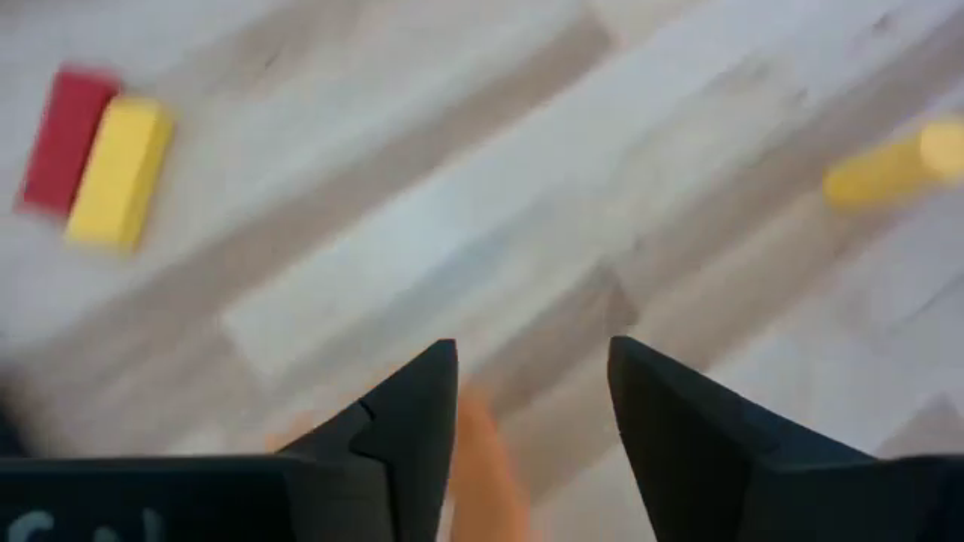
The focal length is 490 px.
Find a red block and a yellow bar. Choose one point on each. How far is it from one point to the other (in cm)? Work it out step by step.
Red block: pixel (85, 89), depth ~ 24.8 cm
Yellow bar: pixel (112, 204), depth ~ 24.0 cm
Difference across the image ~ 6.3 cm
Depth difference = 24.8 - 24.0 = 0.8 cm
Distance = sqrt(difference across the image**2 + depth difference**2) = sqrt(6.3**2 + 0.8**2) = 6.4 cm
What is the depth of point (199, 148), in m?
0.262
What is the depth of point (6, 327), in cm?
24.5
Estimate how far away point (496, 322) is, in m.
0.262
